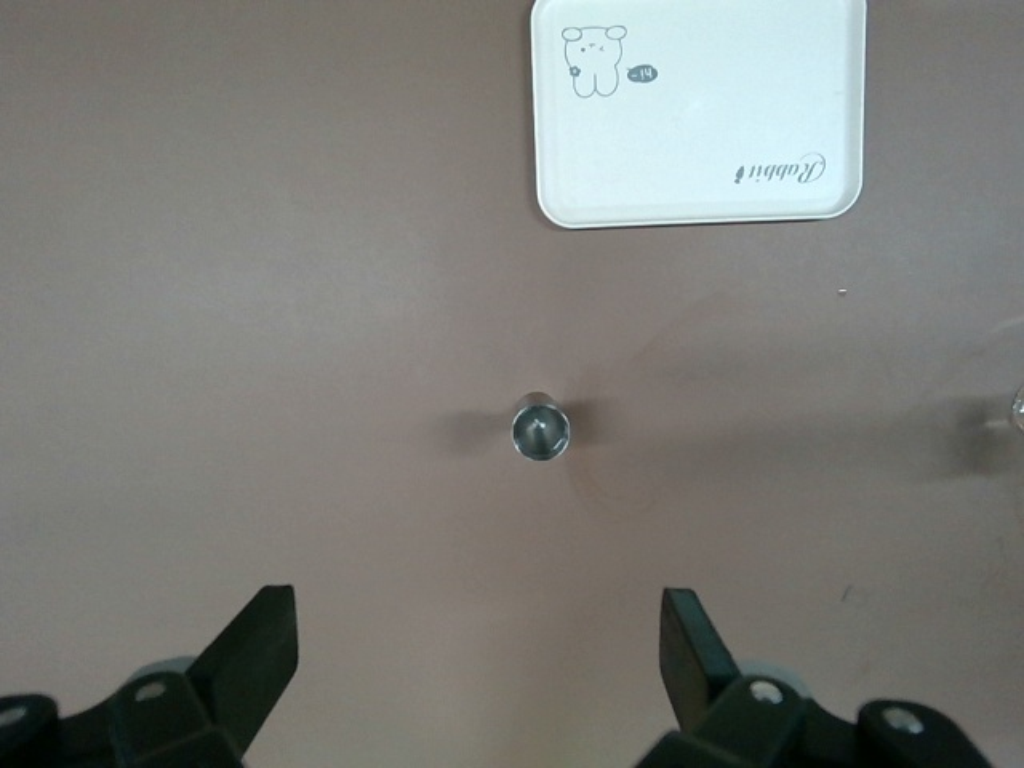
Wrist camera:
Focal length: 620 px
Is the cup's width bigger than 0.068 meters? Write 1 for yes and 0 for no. 0
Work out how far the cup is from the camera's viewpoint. 0.508 meters
